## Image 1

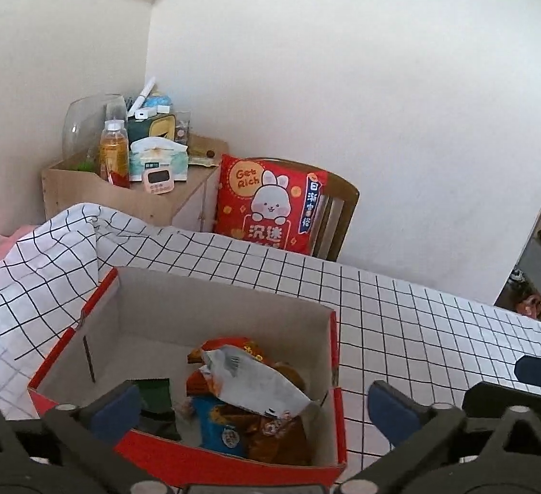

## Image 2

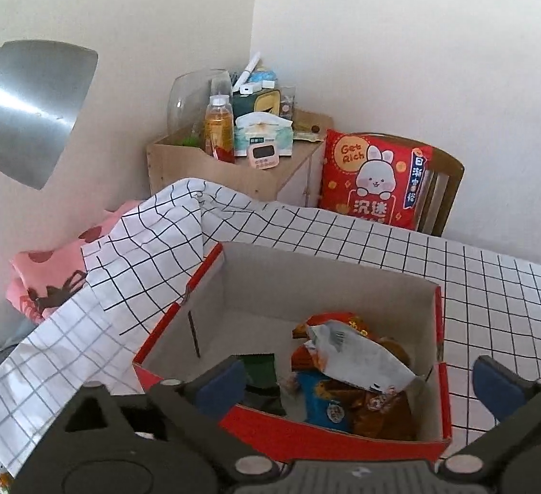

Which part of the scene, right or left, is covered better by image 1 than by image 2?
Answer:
right
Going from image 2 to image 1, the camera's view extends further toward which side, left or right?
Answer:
right
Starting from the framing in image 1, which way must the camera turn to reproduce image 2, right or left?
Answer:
left
